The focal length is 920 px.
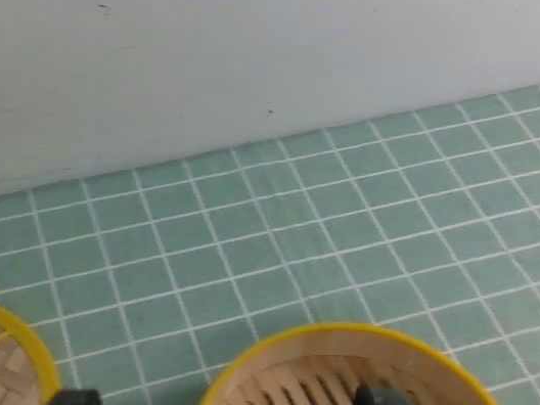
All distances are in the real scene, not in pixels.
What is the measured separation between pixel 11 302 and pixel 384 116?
415 mm

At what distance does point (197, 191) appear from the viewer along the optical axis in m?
0.848

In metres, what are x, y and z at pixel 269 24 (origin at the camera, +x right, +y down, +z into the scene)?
(-0.001, -0.153, 0.795)

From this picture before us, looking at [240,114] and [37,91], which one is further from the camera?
[240,114]

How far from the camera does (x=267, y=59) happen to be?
2.708 feet

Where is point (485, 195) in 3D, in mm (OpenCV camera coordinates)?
(198, -6, 875)

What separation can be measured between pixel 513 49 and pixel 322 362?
409 millimetres

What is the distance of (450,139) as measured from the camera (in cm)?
92.3

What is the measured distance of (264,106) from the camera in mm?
867

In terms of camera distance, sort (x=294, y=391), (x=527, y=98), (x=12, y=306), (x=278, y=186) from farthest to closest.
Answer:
(x=527, y=98) > (x=278, y=186) > (x=12, y=306) > (x=294, y=391)

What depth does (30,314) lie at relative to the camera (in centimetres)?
73.9

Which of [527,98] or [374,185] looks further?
[527,98]

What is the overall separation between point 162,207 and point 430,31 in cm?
29.7

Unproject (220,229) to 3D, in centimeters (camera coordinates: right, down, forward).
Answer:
(-4.4, 2.4, 81.9)

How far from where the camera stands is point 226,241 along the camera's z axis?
0.811 m

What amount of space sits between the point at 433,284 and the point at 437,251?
0.039 metres

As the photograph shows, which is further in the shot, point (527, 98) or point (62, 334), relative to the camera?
point (527, 98)

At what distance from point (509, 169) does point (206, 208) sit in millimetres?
295

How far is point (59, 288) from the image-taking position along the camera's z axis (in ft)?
2.492

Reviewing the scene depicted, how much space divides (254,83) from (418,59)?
167mm

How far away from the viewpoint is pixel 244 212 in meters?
0.835

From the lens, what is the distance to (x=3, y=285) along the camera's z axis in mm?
756

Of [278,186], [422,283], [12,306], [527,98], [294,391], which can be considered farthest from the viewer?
[527,98]
